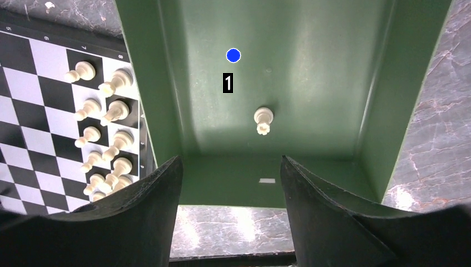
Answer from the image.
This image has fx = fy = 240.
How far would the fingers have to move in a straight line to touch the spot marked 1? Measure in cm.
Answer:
around 9.8cm
